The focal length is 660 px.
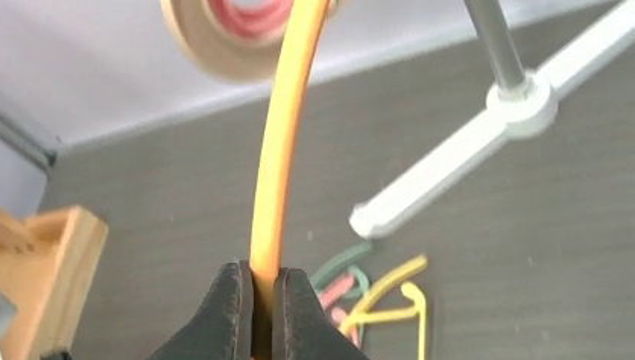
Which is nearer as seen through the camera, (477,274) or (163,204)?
(477,274)

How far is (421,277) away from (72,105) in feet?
1.907

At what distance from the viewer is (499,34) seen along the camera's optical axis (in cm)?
53.5

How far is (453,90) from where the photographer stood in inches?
26.38

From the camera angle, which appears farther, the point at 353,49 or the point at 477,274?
the point at 353,49

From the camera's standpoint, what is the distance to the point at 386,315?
558 mm

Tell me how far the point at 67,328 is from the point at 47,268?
100 mm

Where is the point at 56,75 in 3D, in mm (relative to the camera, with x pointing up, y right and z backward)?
(139, -347, -858)

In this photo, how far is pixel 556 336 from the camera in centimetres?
48.8

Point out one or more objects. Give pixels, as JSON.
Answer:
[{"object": "thin orange plastic hanger", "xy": [293, 88]}]

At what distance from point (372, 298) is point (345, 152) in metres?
0.180

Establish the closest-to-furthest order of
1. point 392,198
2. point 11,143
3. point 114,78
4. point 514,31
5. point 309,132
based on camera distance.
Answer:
point 392,198, point 514,31, point 309,132, point 114,78, point 11,143

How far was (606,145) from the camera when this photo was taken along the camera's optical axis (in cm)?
55.5

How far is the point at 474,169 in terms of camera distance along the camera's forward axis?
0.604m

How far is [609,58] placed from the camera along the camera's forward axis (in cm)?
59.9

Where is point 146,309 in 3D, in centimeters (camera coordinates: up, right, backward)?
(-14.2, -18.8, -70.5)

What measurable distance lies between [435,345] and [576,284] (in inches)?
4.59

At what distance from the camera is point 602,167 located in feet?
1.790
